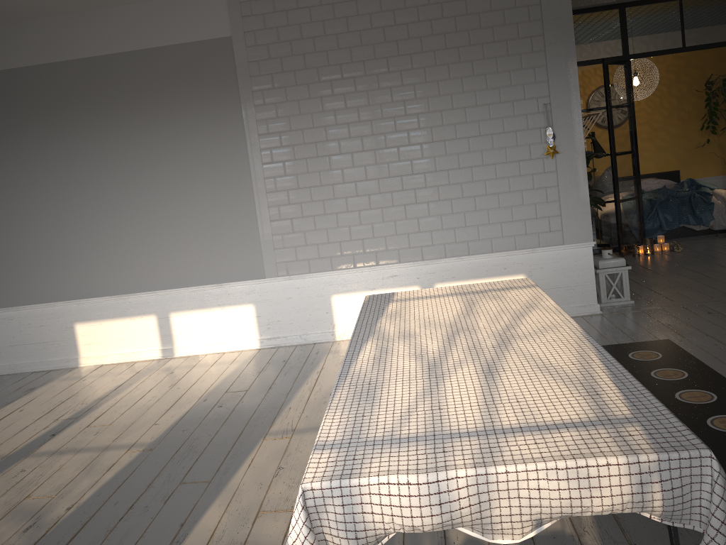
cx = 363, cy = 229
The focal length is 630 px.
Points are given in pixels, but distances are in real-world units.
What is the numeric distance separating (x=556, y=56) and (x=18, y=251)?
4.83m

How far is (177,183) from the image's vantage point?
532 centimetres

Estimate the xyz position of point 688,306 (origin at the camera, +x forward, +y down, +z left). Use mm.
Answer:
(5004, 616, -2599)

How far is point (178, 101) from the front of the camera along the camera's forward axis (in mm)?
5251

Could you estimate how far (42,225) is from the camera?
17.9 feet

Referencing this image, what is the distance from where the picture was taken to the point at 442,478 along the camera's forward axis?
1.24 meters

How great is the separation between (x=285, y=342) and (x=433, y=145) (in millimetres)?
2084

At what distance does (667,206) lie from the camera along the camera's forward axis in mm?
8204

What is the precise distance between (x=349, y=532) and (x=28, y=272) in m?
5.16

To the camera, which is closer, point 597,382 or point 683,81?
point 597,382

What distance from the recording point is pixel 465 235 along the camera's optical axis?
515cm

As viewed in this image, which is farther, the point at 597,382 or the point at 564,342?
the point at 564,342

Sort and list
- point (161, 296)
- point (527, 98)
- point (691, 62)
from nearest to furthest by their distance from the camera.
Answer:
point (527, 98) → point (161, 296) → point (691, 62)

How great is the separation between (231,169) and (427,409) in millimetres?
4028

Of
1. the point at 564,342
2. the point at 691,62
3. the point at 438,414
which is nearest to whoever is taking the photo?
the point at 438,414

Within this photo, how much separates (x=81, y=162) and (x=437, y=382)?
4.57 m

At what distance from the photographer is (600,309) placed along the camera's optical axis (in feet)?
17.2

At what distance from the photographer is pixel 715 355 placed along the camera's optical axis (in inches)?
153

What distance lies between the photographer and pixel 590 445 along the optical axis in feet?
4.21

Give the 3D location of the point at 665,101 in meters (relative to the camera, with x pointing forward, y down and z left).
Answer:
(10.13, -2.07, -4.88)

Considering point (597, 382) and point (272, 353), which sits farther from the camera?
point (272, 353)

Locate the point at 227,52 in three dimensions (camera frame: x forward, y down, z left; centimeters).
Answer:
(518, -146, 111)

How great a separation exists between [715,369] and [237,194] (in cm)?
369
